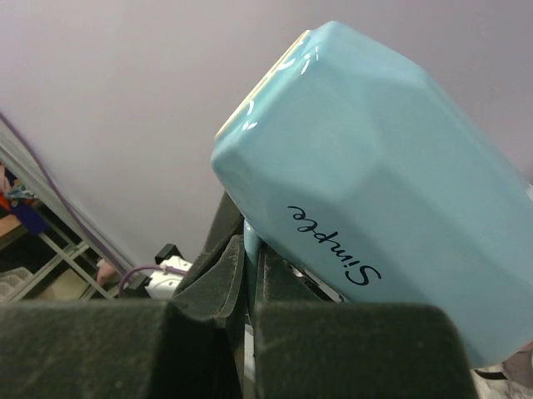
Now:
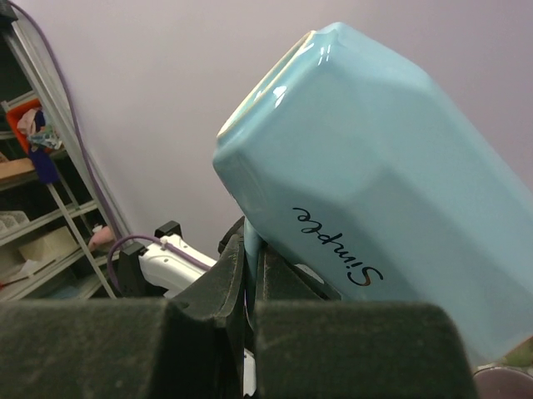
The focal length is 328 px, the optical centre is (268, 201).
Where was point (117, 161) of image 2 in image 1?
[99, 201]
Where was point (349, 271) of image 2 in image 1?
moved
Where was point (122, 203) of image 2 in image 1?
[115, 239]
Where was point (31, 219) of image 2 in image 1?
[34, 272]
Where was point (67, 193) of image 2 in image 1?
[60, 237]
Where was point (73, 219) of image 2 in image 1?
[74, 259]
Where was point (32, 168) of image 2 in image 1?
[19, 223]
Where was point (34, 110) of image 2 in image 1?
[2, 168]
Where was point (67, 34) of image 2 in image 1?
[10, 93]
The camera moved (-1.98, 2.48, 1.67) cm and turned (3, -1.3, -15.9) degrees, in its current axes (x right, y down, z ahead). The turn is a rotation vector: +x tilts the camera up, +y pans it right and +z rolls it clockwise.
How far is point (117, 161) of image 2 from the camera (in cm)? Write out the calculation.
Match in image 1: (99, 201)
Lens distortion: small
Corrected for the turn = (99, 201) rotated by (-3, 1.3, 15.9) degrees = (113, 173)
Parallax in y = 173 - 161 = 12 px
Pixels from centre = 173 - 201 = -28 px
Depth = (focal length × move down - pixels from centre × move ahead) / parallax = (328 × 2.48 - (-28) × 1.67) / 12 = (813.44 - (-46.76)) / 12 = 860.2 / 12 = 71.7 cm
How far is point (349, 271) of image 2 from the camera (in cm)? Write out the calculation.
Match in image 1: it moved, so can't triangulate
Depth ≈ 9.9 cm
